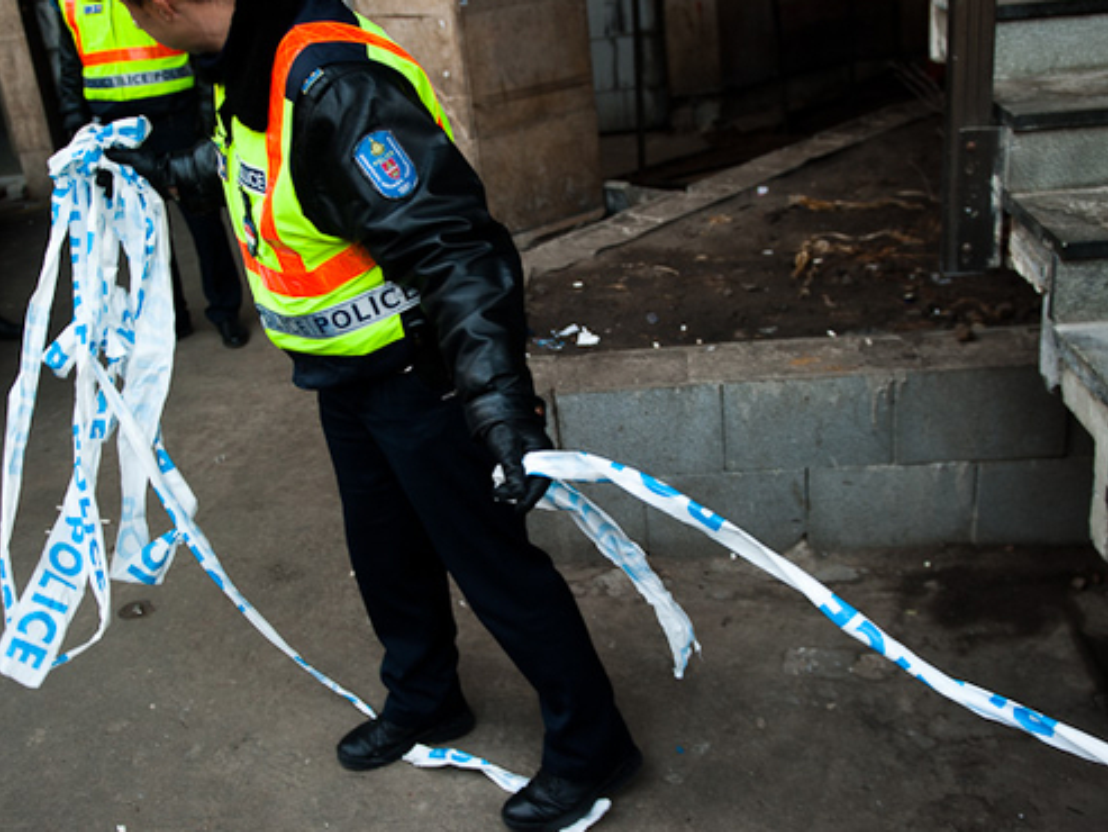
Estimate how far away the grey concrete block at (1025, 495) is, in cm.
368.9
